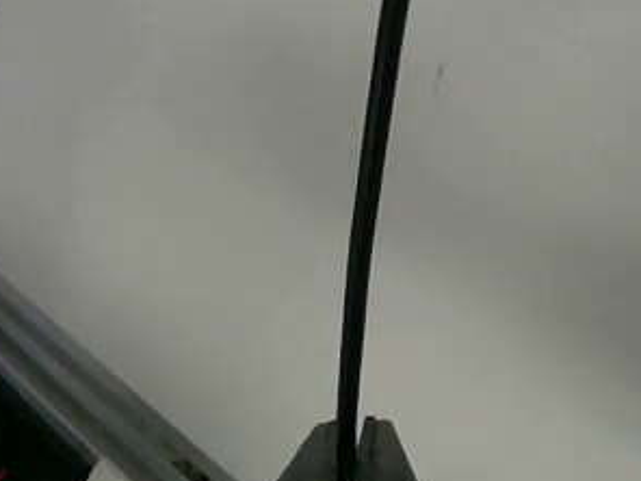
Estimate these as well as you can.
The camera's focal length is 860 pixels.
The segment joining the metal rail near (59, 388) and point (471, 423) has a length of 26.7 cm.
By my estimate, point (512, 57) is 31.4 cm from the camera.
The camera is separated from the metal rail near (59, 388) by 47.0 cm.
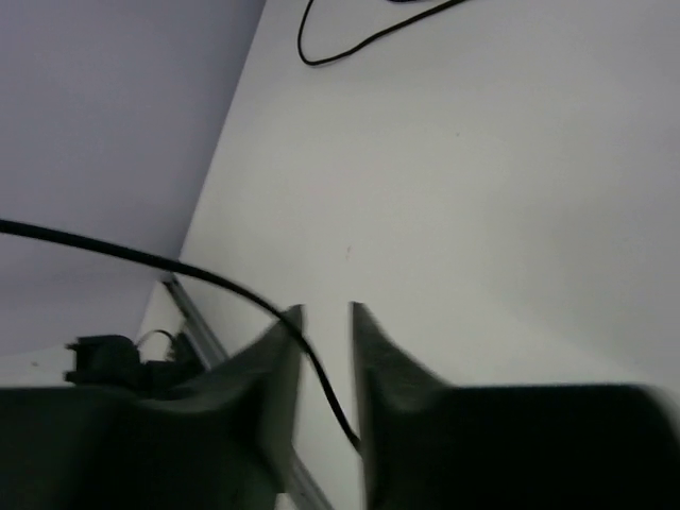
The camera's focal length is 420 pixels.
The segment joining point (474, 117) and point (333, 84) has a length of 21.1 cm.
By my estimate, point (333, 84) is 46.1 cm from the camera.
The camera is separated from point (124, 367) by 49.0 cm.
